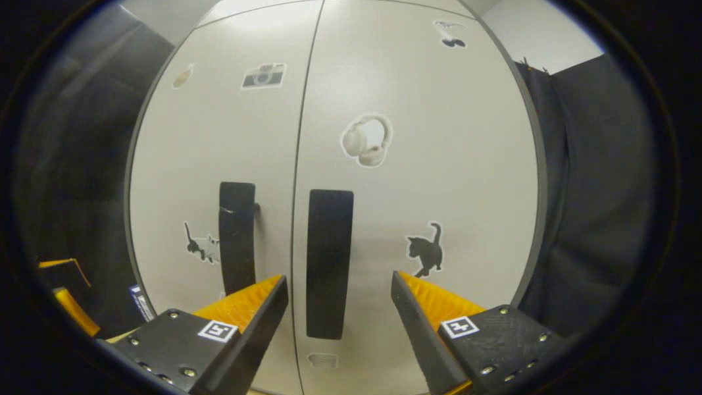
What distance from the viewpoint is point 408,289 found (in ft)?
0.388

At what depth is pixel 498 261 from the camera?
0.170 metres

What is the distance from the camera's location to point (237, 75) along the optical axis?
17.3cm

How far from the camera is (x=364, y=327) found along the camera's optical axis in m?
0.176

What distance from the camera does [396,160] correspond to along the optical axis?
17.2 cm

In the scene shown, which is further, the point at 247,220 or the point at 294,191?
the point at 294,191

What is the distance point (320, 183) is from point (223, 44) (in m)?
0.267

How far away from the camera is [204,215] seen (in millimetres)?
174

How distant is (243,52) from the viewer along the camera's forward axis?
17.3 centimetres

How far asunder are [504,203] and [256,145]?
0.248 m

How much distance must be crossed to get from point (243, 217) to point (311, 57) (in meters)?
0.193

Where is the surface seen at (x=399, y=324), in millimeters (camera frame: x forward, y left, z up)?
(174, -51, -146)

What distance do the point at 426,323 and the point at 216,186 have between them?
0.682 ft

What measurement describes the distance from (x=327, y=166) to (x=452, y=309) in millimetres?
150

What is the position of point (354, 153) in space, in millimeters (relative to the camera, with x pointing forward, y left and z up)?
(173, -3, 42)

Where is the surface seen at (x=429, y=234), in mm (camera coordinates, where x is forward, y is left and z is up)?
(171, -69, -36)

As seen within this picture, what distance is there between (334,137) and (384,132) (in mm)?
44

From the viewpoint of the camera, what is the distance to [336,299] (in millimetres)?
139

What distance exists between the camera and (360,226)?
0.565 ft
